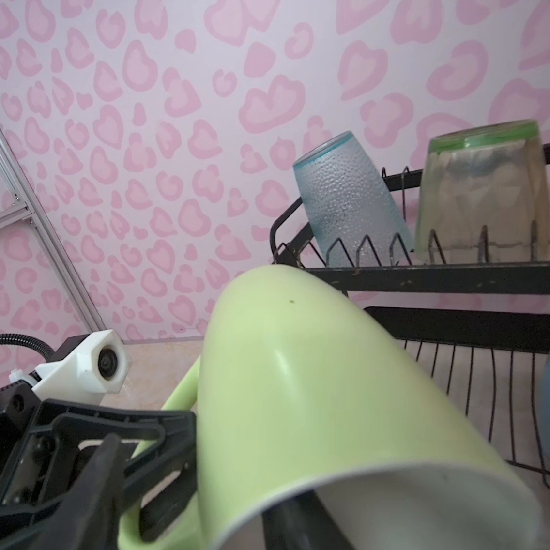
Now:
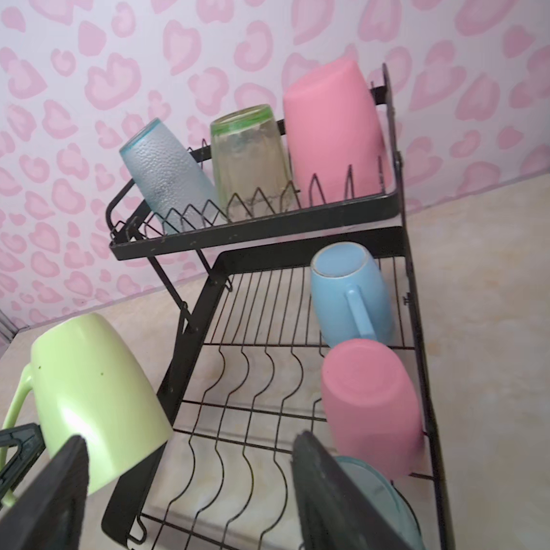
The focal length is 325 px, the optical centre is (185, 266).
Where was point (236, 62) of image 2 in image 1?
[429, 88]
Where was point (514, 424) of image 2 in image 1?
out of view
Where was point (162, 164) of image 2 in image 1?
[351, 183]
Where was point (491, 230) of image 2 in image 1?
out of view
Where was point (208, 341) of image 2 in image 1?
hidden
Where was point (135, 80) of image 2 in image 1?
[297, 104]
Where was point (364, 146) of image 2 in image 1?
out of view
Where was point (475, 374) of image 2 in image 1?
out of view
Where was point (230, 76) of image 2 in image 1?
[417, 104]
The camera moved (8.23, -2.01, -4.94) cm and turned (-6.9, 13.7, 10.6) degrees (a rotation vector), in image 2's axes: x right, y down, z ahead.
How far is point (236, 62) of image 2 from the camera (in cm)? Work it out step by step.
In image 1: (429, 88)
Lens distortion: small, but non-square pixels can throw off triangulation
Depth by eye ≈ 48.5 cm
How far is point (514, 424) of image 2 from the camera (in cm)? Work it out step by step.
In image 1: out of view, so can't triangulate
Depth by eye ≈ 29.5 cm
